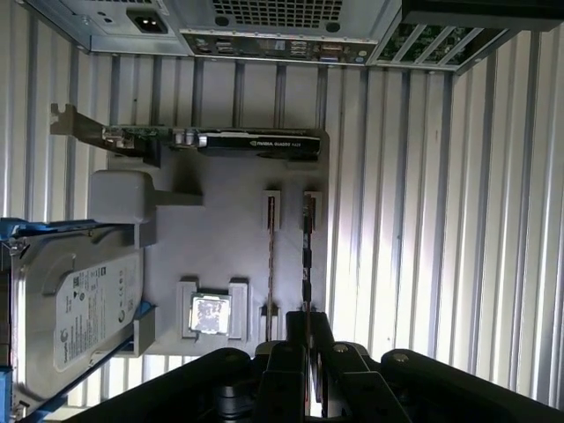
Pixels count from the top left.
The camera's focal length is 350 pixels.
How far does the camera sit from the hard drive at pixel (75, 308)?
0.223 meters
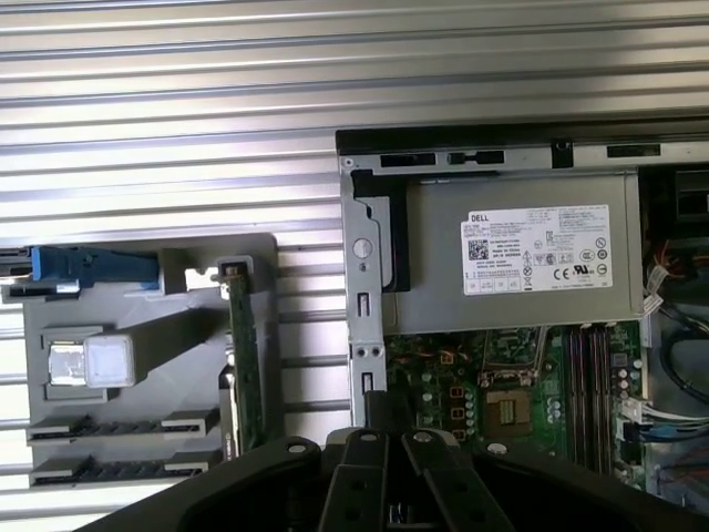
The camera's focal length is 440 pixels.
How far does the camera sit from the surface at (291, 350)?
0.380 meters
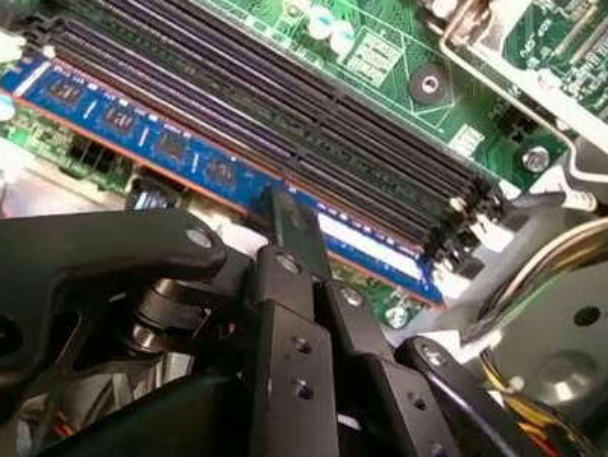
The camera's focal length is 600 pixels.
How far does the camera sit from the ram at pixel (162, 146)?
0.153 meters
